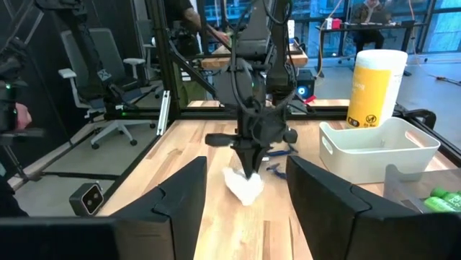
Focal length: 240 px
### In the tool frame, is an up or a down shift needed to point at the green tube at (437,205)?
Move down.

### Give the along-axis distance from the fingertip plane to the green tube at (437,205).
About 21.0 cm along the axis.

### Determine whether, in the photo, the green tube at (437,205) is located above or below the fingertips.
The green tube at (437,205) appears below the fingertips in the photo.

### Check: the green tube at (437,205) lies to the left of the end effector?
Nope.

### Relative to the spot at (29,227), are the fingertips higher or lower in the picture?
In the picture, the fingertips appear higher than the spot at (29,227).

